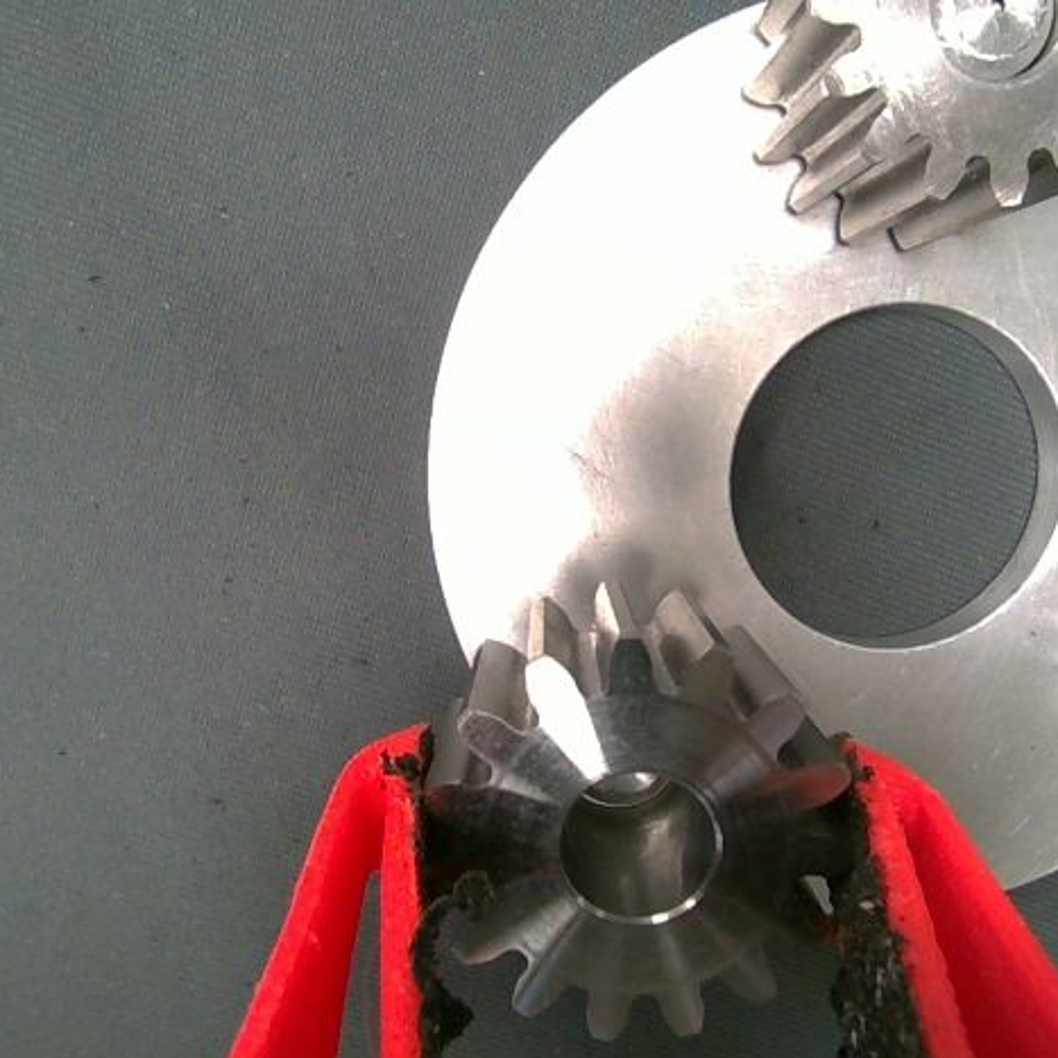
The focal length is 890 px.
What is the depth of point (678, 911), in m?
0.083
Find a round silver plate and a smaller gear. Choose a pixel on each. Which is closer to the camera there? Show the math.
Round silver plate: at (592, 388), depth: about 13.2 cm
Smaller gear: at (642, 843), depth: about 8.6 cm
Compare the depths: 8.6 < 13.2
Closer: smaller gear
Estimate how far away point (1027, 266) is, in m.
0.132
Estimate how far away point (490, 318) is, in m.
0.130
